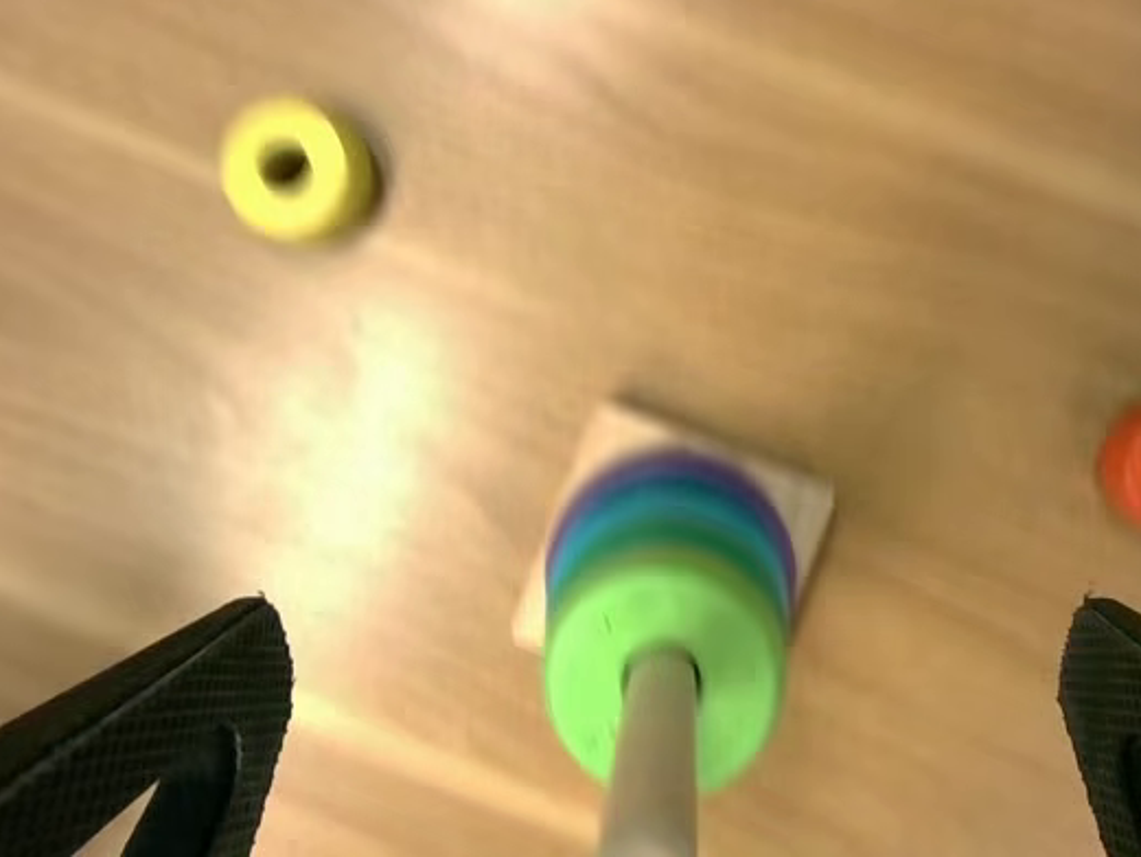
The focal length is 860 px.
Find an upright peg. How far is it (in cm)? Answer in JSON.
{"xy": [653, 761], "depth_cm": 14.2}
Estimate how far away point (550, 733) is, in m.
0.30
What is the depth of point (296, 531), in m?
0.30
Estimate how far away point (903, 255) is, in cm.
29.5
